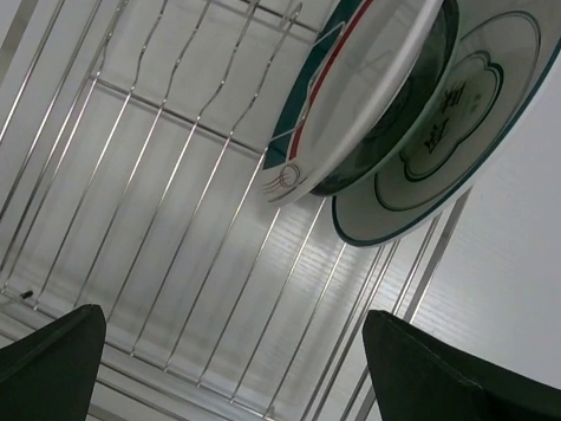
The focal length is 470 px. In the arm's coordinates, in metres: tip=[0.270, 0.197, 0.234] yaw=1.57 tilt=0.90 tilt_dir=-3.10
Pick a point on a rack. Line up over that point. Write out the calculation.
Rack: at (230, 413)
Spot straight below the gripper: (251, 291)
Error right in the image ≈ -0.019 m
Error up in the image ≈ -0.104 m
Image right, in the arm's axes = (cos(yaw), sin(yaw)) = (cos(1.57), sin(1.57)) = (0.001, 1.000)
Image up, in the arm's axes = (-sin(yaw), cos(yaw)) = (-1.000, 0.001)
Move = error right · image right + error up · image up = -0.019 · (0.001, 1.000) + (-0.104) · (-1.000, 0.001) = (0.104, -0.019) m
Goal = tip + move = (0.270, 0.197) + (0.104, -0.019) = (0.374, 0.178) m
Length of the move = √(0.104² + (-0.019)²) = 0.106 m
Lined up before the move (within 0.02 m)? 0.106 ≥ 0.02, so no
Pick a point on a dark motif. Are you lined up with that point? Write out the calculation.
Dark motif: at (455, 116)
Spot straight below the gripper: (251, 291)
Error right in the image ≈ 0.127 m
Error up in the image ≈ 0.108 m
Image right, in the arm's axes = (cos(yaw), sin(yaw)) = (cos(1.57), sin(1.57)) = (0.001, 1.000)
Image up, in the arm's axes = (-sin(yaw), cos(yaw)) = (-1.000, 0.001)
Move = error right · image right + error up · image up = 0.127 · (0.001, 1.000) + 0.108 · (-1.000, 0.001) = (-0.108, 0.127) m
Goal = tip + move = (0.270, 0.197) + (-0.108, 0.127) = (0.162, 0.324) m
Length of the move = √((-0.108)² + 0.127²) = 0.167 m
Lined up (within 0.02 m)? 0.167 ≥ 0.02, so no
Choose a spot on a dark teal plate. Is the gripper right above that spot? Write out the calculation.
Dark teal plate: at (403, 140)
Spot straight below the gripper: (251, 291)
Error right in the image ≈ 0.089 m
Error up in the image ≈ 0.088 m
Image right, in the arm's axes = (cos(yaw), sin(yaw)) = (cos(1.57), sin(1.57)) = (0.001, 1.000)
Image up, in the arm's axes = (-sin(yaw), cos(yaw)) = (-1.000, 0.001)
Move = error right · image right + error up · image up = 0.089 · (0.001, 1.000) + 0.088 · (-1.000, 0.001) = (-0.088, 0.089) m
Goal = tip + move = (0.270, 0.197) + (-0.088, 0.089) = (0.182, 0.286) m
Length of the move = √((-0.088)² + 0.089²) = 0.125 m
Lined up (within 0.02 m)? 0.125 ≥ 0.02, so no
